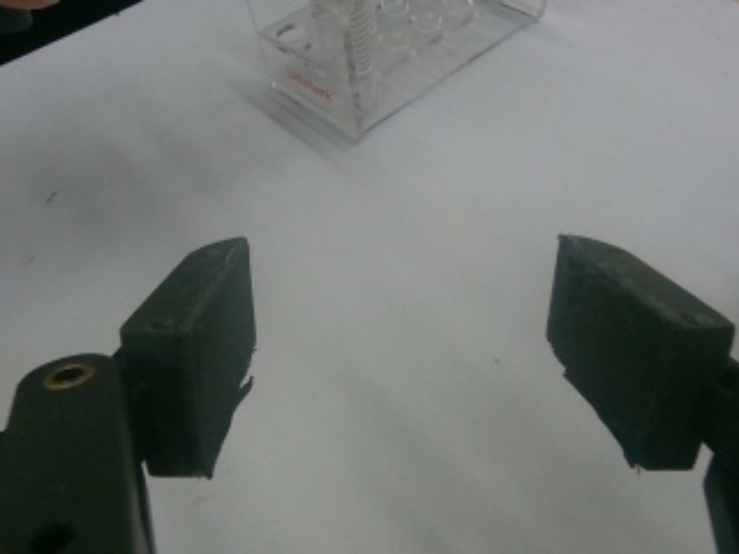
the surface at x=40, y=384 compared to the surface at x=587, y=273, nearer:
The surface at x=40, y=384
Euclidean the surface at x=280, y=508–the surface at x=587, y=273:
124 mm
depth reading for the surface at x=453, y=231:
220 mm
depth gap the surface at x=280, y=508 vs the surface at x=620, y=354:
79 mm
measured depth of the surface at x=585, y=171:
233 mm
